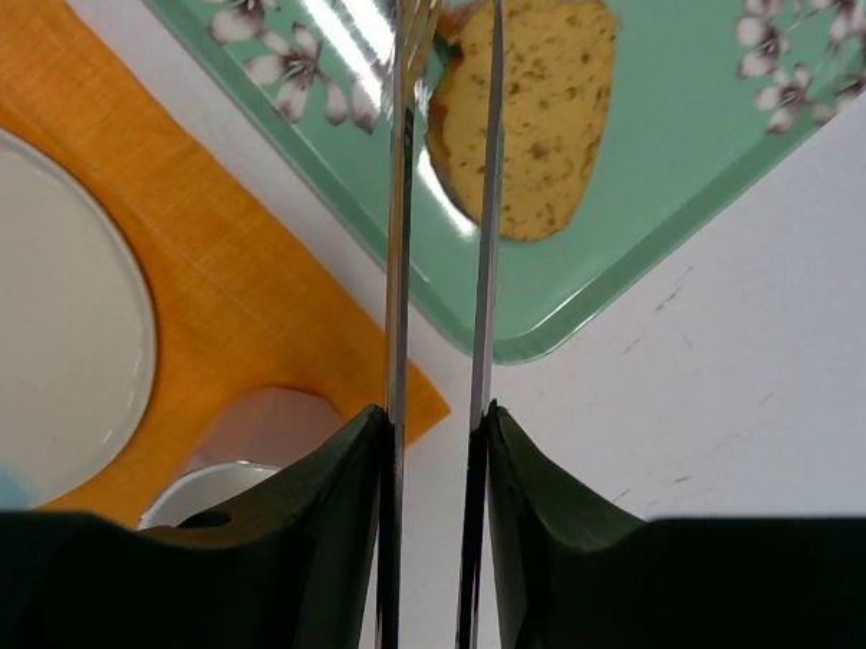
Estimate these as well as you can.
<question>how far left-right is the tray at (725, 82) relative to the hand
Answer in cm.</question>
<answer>My estimate is 14.9 centimeters right.</answer>
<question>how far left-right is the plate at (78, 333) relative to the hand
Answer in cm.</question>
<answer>My estimate is 18.6 centimeters left.</answer>
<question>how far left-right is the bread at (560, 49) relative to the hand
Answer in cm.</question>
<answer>My estimate is 5.2 centimeters right.</answer>
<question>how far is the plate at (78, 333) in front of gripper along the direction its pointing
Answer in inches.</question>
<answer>Looks like 4.0 inches.</answer>
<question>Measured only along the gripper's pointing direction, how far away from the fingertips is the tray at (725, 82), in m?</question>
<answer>Around 0.224 meters to go.</answer>
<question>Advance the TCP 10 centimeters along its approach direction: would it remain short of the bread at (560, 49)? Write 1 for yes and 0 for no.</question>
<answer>1</answer>
